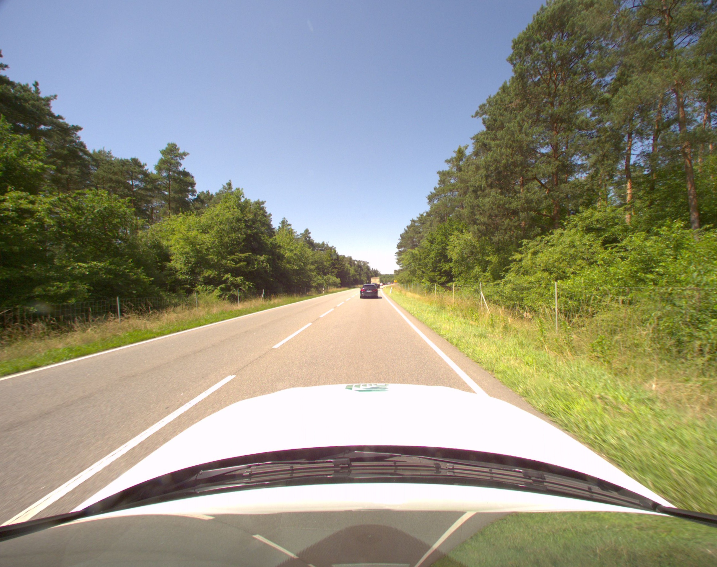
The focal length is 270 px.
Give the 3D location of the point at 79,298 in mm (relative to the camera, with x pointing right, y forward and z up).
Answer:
(-13695, 12933, -789)

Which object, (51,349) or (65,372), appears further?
(51,349)

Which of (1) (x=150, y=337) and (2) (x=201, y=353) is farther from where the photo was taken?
(1) (x=150, y=337)

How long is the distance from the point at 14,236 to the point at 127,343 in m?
12.2

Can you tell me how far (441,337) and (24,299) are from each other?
1824cm

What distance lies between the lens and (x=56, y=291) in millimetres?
12505

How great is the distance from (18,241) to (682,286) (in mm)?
24098

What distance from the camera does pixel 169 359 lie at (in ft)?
18.6

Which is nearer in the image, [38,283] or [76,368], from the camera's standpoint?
[76,368]

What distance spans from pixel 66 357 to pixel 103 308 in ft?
45.4

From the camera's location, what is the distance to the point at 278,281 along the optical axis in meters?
35.0

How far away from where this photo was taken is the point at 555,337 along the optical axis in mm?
5674

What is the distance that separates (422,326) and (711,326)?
6228mm

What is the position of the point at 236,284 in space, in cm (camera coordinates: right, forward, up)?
(-1207, 2556, -21)

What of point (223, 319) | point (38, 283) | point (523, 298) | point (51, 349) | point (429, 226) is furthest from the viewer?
point (429, 226)

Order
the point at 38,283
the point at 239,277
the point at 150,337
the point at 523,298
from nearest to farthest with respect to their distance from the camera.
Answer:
the point at 150,337
the point at 523,298
the point at 38,283
the point at 239,277

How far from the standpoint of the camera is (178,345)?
703 centimetres

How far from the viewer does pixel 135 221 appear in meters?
19.5

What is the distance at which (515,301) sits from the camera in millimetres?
12858

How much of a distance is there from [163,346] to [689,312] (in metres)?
11.4

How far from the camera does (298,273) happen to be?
42.3 meters

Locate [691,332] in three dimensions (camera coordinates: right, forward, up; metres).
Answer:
(5.84, 4.78, -0.89)

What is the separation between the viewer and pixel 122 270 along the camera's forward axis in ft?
54.1
